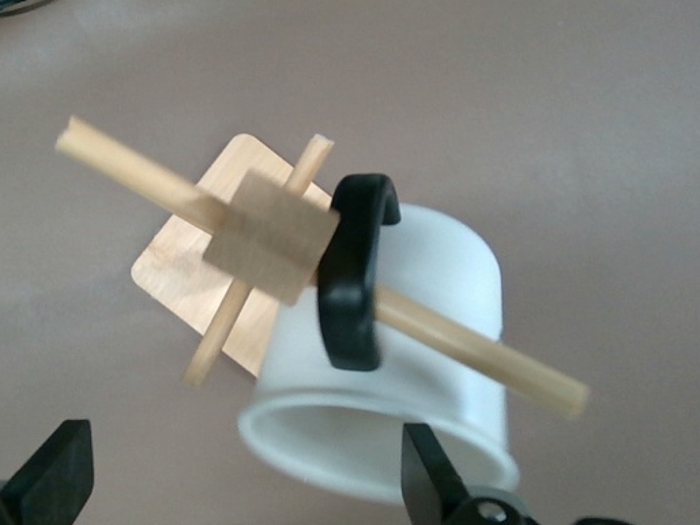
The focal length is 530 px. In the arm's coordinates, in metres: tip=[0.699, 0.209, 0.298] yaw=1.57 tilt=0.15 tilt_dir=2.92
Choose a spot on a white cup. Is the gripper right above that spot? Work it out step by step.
White cup: at (323, 423)
Going straight down, the gripper lands at: (250, 428)
Gap right in the image ~ 0.029 m
Gap up in the image ~ -0.005 m
Image right, in the arm's axes = (cos(yaw), sin(yaw)) = (cos(1.57), sin(1.57)) = (0.001, 1.000)
Image up, in the arm's axes = (-sin(yaw), cos(yaw)) = (-1.000, 0.001)
Move = gap right * image right + gap up * image up = 0.029 * (0.001, 1.000) + (-0.005) * (-1.000, 0.001) = (0.005, 0.029) m
New position = tip + move = (0.699, 0.209) + (0.005, 0.029) = (0.704, 0.238) m
Distance to move = sqrt(0.005**2 + 0.029**2) = 0.029 m
Lined up (within 0.02 m)? 0.029 >= 0.02, so no
